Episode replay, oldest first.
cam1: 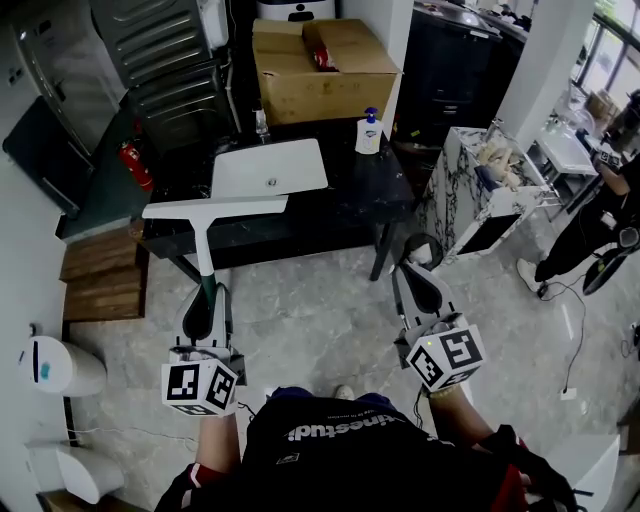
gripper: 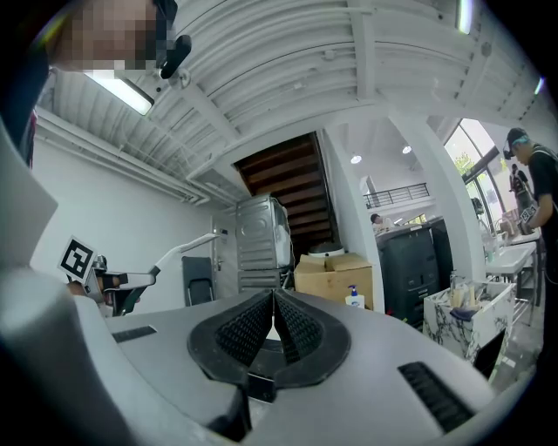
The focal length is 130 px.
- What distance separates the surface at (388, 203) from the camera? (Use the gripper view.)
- approximately 18.7 ft
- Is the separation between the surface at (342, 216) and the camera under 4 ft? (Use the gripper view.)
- no
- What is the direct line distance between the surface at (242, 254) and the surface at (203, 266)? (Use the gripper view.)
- approximately 4.4 ft
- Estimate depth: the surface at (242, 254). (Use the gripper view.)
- approximately 4.6 ft
